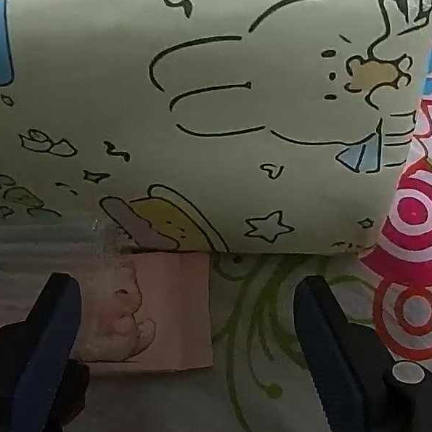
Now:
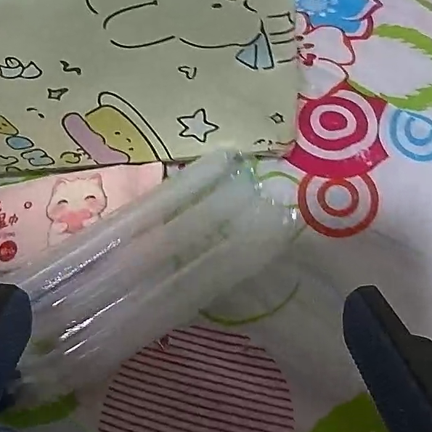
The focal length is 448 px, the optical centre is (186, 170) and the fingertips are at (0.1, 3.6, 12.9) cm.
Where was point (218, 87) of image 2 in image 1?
[305, 189]
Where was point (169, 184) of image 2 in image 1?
[223, 283]
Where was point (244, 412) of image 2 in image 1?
out of view
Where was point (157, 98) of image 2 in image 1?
[226, 196]
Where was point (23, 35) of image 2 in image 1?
[54, 107]
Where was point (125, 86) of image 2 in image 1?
[185, 179]
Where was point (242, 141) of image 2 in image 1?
[317, 243]
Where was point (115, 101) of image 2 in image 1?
[169, 194]
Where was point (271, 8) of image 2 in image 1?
[397, 105]
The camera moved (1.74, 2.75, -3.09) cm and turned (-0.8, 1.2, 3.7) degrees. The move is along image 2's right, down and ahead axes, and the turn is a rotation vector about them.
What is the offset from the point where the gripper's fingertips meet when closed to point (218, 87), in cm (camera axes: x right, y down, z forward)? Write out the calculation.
Match in image 1: (305, 189)
Lens distortion: small
Corrected for the turn = (305, 189) rotated by (0.8, -1.2, -3.7) degrees = (296, 175)
Parallax in y = 175 − 87 = 88 px
Pixels from centre = 175 − 170 = 5 px
Depth = (focal length × move down − pixels from centre × move ahead) ÷ parallax = (448 × 2.75 − 5 × (-3.09)) ÷ 88 = (1232 − (-15.45)) ÷ 88 = 1247.45 ÷ 88 = 14.2 cm
Right of the camera = (x − centre x) × depth ÷ focal length = (218 − 186) × 14.2 ÷ 448 = 1.0 cm
Down from the camera = (y − centre y) × depth ÷ focal length = (87 − 170) × 14.2 ÷ 448 = -2.6 cm
Offset = (right, down, depth) − fingertips = (1.0, -2.6, 14.2) − (0.1, 3.6, 12.9) = (0.9, -6.2, 1.3) cm
Would closing now pinch that exact spot? no
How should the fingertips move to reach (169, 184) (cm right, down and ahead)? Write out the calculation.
Match in image 1: (223, 283)
Lens distortion: small
Corrected for the turn = (223, 283) rotated by (0.8, -1.2, -3.7) degrees = (220, 274)
Parallax in y = 274 − 184 = 90 px
Pixels from centre = 274 − 170 = 104 px
Depth = (focal length × move down − pixels from centre × move ahead) ÷ parallax = (448 × 2.75 − 104 × (-3.09)) ÷ 90 = (1232 − (-321.36)) ÷ 90 = 1553.36 ÷ 90 = 17.3 cm
Right of the camera = (x − centre x) × depth ÷ focal length = (169 − 186) × 17.3 ÷ 448 = -0.7 cm
Down from the camera = (y − centre y) × depth ÷ focal length = (184 − 170) × 17.3 ÷ 448 = 0.5 cm
Offset = (right, down, depth) − fingertips = (-0.7, 0.5, 17.3) − (0.1, 3.6, 12.9) = (-0.8, -3.1, 4.4) cm
Would closing now pinch that exact spot? no
